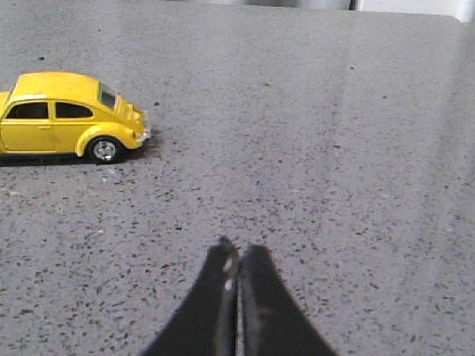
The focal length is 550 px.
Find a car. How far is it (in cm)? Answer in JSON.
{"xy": [55, 113], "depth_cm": 29.4}
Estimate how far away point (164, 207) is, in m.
0.275
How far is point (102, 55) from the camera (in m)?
0.467
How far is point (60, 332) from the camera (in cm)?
20.1
